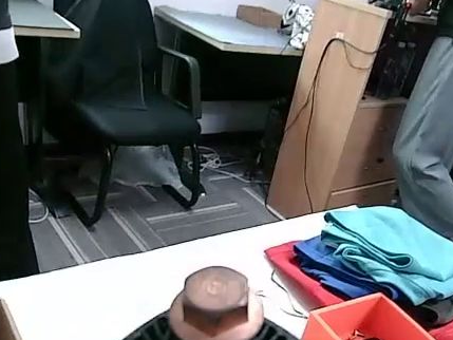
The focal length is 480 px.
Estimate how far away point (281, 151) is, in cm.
195.7
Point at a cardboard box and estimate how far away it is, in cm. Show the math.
Pixel: (257, 15)
Edge pixels: (236, 10), (280, 21)
Apparent span = sqrt((280 - 236)**2 + (21 - 10)**2) = 45 px
Actual span ~ 21.2 cm
Distance = focal length * actual span / apparent span = 480 * 21.2 / 45 = 226.1 cm
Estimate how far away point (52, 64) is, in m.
1.587
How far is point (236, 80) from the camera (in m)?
2.250
